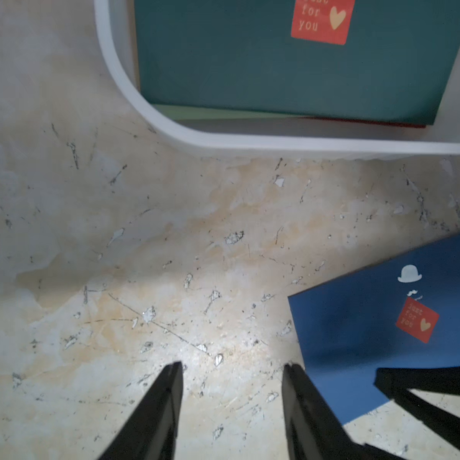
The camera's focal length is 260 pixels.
Measured from the gripper's fingertips, which is closer: the storage box at (278, 139) or the dark green sealed envelope at (278, 76)?
A. the dark green sealed envelope
B. the storage box

B

To get to the dark green sealed envelope at (278, 76), must the navy envelope at (378, 318) move right or left in the picture?
A. right
B. left

B

With respect to the camera, is the navy envelope at (378, 318) moved farther or closer when it's brought to the storage box at (278, 139)?
A. closer
B. farther

A

in the picture, is the storage box at (278, 139) down or up relative to the navy envelope at (378, 318)?
A. down
B. up

B

